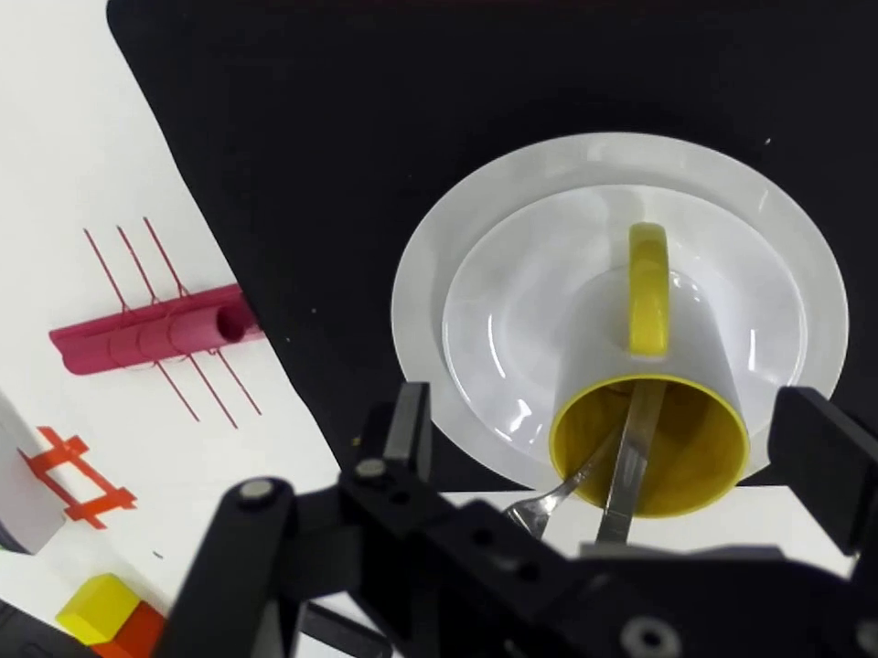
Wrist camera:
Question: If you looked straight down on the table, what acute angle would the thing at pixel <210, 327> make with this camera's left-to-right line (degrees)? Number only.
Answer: 21

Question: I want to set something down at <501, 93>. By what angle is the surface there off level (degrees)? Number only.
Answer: 0

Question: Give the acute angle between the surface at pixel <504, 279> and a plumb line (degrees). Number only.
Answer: 70

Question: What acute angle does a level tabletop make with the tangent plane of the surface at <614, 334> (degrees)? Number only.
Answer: 89

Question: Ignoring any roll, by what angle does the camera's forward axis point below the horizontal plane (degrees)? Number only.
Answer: 52

